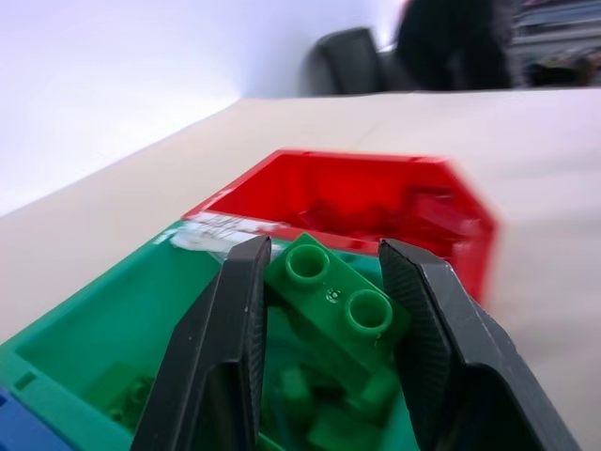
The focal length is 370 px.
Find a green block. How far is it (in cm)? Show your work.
Position in the image: (349, 323)
Edges: (280, 254), (388, 362)
Span in pixels = sqrt((388 - 280)**2 + (362 - 254)**2) = 153 px
True span ~ 3.4 cm
Distance from the camera = focal length * true span / span in pixels = 370 * 3.4 / 153 = 8.2 cm
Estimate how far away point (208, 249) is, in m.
0.219
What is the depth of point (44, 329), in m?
0.172
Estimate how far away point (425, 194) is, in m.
0.265
